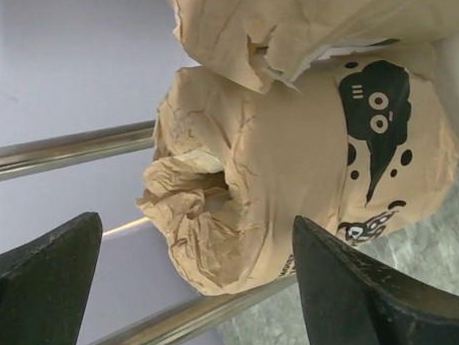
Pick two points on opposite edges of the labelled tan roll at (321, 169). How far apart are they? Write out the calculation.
Physical size ≈ 15.5 cm
Opposite edges: (146, 187), (458, 155)
Size in the image = sqrt((458 - 146)^2 + (187 - 155)^2) = 314 px
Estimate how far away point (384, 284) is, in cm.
8.4
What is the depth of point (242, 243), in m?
0.162
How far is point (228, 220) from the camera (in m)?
0.167
